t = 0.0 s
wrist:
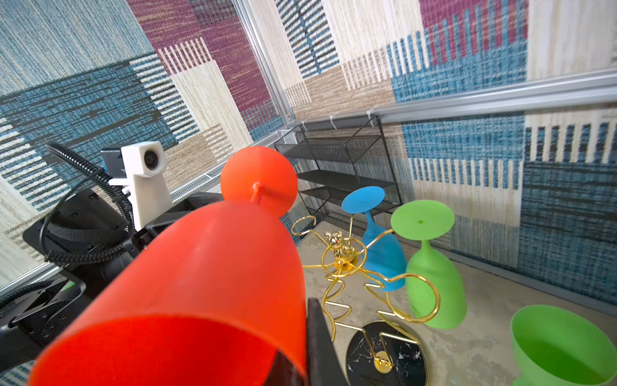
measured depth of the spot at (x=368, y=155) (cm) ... 64.9
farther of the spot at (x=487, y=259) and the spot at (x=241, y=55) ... spot at (x=241, y=55)
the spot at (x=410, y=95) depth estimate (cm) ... 46.4
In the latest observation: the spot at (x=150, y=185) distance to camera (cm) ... 23.7
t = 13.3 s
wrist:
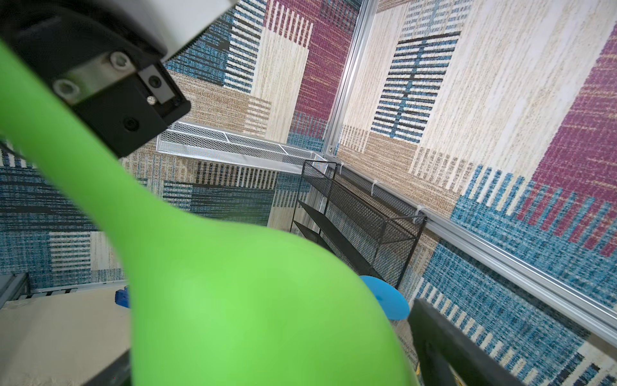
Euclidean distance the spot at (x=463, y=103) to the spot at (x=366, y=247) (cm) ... 39.3
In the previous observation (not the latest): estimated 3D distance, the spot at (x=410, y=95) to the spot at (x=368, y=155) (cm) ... 21.1
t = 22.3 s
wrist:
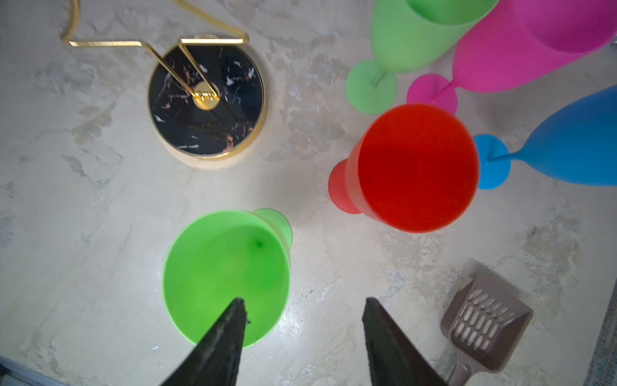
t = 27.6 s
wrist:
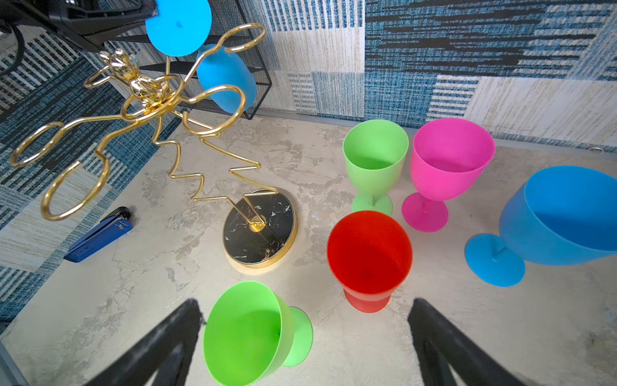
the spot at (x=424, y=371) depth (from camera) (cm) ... 8.4
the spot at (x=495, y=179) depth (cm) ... 39.6
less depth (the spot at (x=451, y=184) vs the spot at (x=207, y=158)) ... spot at (x=451, y=184)
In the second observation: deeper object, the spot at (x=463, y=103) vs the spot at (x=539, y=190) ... spot at (x=463, y=103)
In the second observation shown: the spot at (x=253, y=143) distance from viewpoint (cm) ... 60.9
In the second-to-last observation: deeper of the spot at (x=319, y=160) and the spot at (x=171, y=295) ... spot at (x=319, y=160)
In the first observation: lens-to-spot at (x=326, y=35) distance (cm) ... 52.8
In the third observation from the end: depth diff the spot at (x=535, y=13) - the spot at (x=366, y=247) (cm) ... -28.1
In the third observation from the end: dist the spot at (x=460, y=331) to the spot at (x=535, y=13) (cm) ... 51.4
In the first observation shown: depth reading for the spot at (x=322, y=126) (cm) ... 66.1
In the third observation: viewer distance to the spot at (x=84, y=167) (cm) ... 30.0
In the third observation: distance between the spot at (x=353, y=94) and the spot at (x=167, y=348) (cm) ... 42.0
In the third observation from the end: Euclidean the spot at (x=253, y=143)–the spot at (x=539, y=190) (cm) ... 59.0
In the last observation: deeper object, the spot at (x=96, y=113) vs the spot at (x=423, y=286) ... spot at (x=96, y=113)
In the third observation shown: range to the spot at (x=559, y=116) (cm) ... 20.2
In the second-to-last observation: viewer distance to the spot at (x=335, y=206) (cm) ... 30.9
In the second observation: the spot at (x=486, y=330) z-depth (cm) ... 38.8
